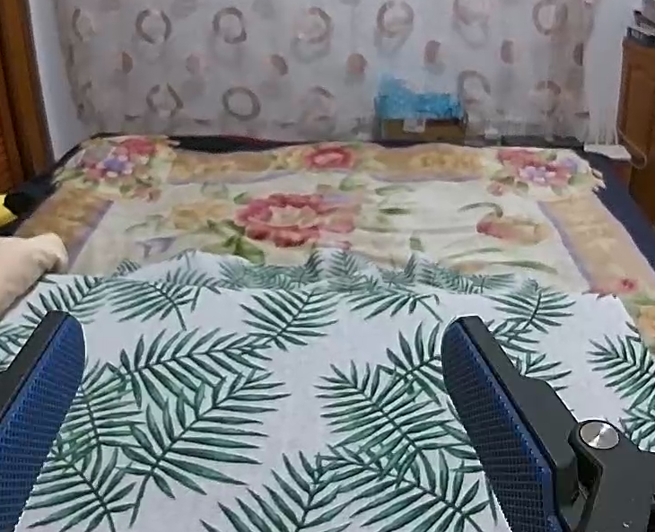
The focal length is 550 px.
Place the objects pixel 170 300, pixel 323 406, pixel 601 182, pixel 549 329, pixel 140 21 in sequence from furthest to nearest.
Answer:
pixel 140 21
pixel 601 182
pixel 170 300
pixel 549 329
pixel 323 406

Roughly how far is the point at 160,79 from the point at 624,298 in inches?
73.33

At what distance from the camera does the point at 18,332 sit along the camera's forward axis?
1.368 feet

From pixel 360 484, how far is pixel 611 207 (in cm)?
110.6

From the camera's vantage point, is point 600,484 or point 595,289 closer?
point 600,484

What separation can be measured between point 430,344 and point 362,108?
70.56 inches

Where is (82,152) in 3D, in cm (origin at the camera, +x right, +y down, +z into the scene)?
(-67.3, -30.0, 140.0)

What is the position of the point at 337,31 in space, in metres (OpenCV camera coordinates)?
(0.051, -0.865, 1.934)

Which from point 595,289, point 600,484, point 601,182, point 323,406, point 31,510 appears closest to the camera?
point 600,484

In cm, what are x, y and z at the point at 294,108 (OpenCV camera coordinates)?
(-12.3, -61.1, 209.1)

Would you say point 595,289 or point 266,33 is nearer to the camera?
point 595,289

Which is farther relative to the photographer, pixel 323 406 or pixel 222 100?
pixel 222 100

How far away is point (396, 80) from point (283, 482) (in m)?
1.910

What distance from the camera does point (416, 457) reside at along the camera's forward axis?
1.073 ft

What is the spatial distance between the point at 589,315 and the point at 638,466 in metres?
0.385

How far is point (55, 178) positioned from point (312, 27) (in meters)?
1.136

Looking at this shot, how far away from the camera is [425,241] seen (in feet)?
3.587

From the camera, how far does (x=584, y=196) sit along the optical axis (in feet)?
4.020

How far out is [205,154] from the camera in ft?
4.771

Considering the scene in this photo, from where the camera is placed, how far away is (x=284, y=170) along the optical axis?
4.526 feet

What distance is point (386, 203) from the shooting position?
1239 mm

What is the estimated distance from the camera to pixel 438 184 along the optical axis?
1.303m

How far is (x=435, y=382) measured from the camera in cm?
37.7
